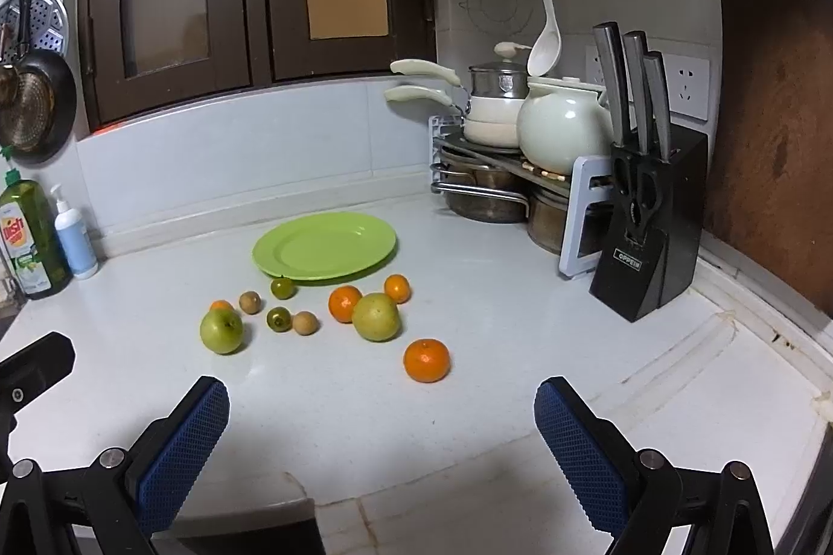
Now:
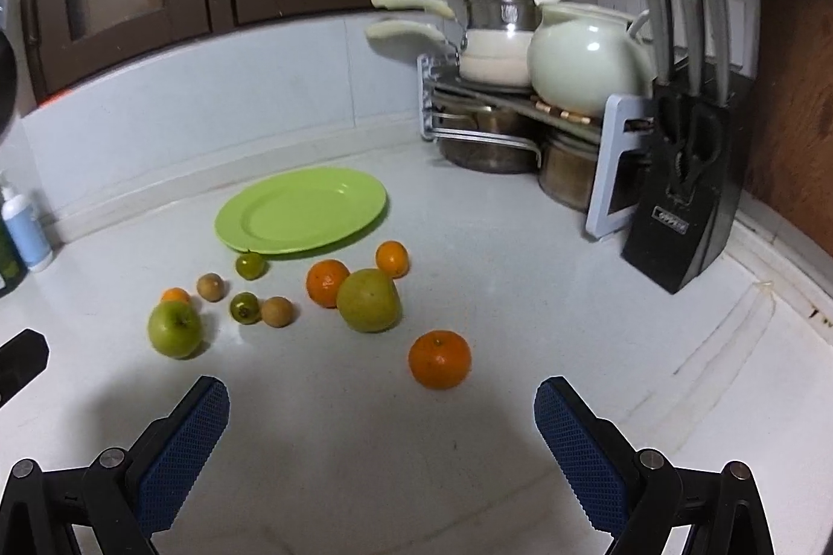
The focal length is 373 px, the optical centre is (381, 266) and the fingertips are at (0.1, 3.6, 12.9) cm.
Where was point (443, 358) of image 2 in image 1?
[427, 357]
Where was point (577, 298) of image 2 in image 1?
[546, 323]
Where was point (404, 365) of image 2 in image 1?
[400, 364]
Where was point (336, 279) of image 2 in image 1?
[352, 300]
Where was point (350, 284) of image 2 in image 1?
[362, 304]
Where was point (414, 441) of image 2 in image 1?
[403, 417]
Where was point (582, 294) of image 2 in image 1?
[552, 319]
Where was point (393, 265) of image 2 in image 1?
[397, 293]
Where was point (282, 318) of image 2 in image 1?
[309, 327]
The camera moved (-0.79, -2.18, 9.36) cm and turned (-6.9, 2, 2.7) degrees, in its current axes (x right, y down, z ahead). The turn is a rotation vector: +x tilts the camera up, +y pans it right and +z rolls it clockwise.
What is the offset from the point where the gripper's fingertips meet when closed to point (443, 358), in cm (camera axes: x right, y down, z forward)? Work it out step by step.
Match in image 1: (427, 357)
Lens distortion: small
Without the rotation = (427, 357) rotated by (6.9, -2, -2.7) degrees = (416, 308)
Shift in y = 308 - 358 = -50 px
Pixels from centre = 308 - 266 = 42 px
Depth = (focal length * move down - pixels from centre * move ahead) / shift = (373 * (-2.18) - 42 * 9.36) / (-50) = (-813.14 - 393.12) / (-50) = -1206.26 / (-50) = 24.1 cm
Right of the camera ≈ 4.2 cm
Down from the camera ≈ 6.2 cm
Offset = (right, down, depth) - fingertips = (4.2, 6.2, 24.1) - (0.1, 3.6, 12.9) = (4.1, 2.6, 11.2) cm
Would closing now pinch that exact spot? no
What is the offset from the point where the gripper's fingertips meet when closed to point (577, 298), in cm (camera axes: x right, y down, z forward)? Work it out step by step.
Match in image 1: (546, 323)
Lens distortion: too large to triangulate
Depth by eye ≈ 31.3 cm
Right of the camera ≈ 18.3 cm
Down from the camera ≈ 2.9 cm
Offset = (right, down, depth) - fingertips = (18.3, 2.9, 31.3) - (0.1, 3.6, 12.9) = (18.2, -0.7, 18.4) cm
Would closing now pinch that exact spot? no
